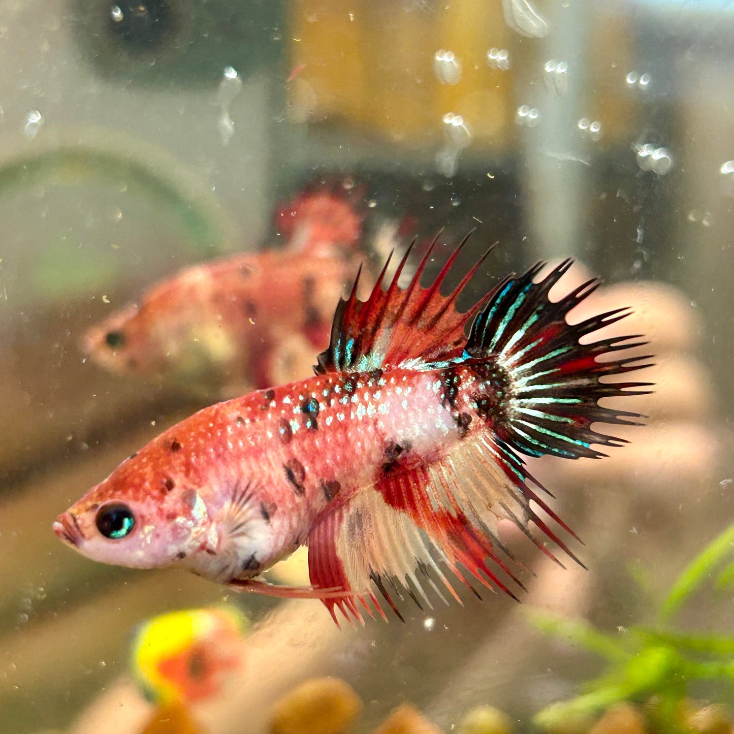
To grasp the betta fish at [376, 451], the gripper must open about 27 millimeters.
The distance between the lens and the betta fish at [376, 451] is 65 millimeters.
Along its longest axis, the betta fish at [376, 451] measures 51 millimeters.
